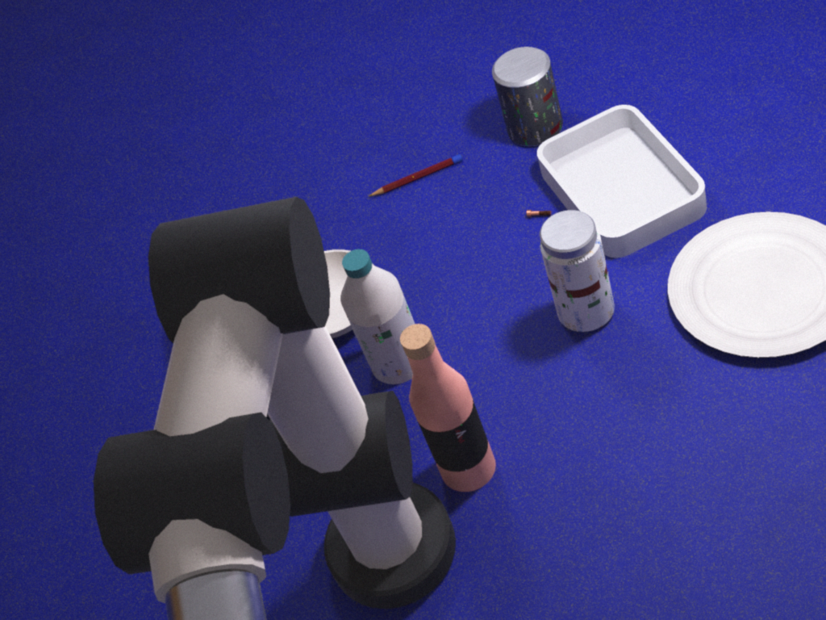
Test: the bottle at [447, 414] width greater than 0.1 metres?
No
Tell me: the pencil or the bottle at [447, 414], which is nearer the camera?
The bottle
Work out how far the tray at [623, 179] is from the bottle at [447, 414]. [m]
0.48 metres
please estimate depth for the tray
[m]
1.56 metres
